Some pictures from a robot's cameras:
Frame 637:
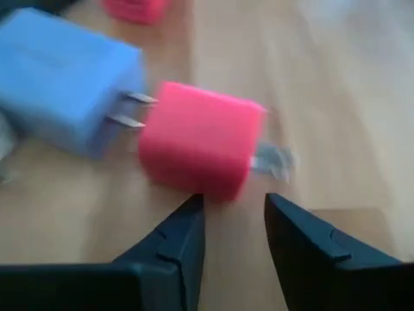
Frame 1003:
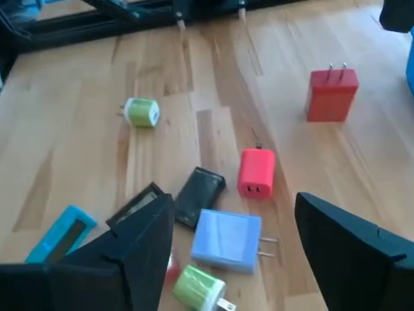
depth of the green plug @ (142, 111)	349 millimeters
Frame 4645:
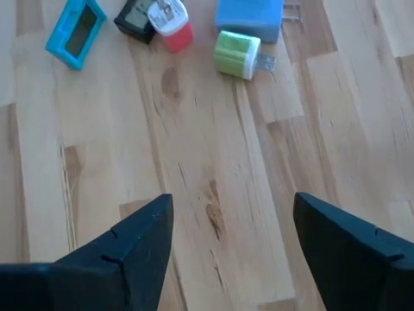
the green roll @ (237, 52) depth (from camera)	228 millimeters
